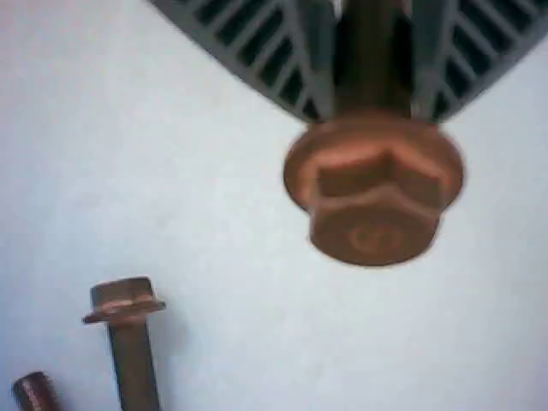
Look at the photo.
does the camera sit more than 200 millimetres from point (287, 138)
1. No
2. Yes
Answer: 2.
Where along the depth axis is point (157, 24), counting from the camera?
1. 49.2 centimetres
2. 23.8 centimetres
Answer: 2.
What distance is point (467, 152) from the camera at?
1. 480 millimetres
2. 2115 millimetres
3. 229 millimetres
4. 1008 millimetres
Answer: 3.
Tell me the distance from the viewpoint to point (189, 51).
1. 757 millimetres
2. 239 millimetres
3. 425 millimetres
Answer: 2.
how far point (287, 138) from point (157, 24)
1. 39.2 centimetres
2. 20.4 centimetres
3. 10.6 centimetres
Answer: 3.
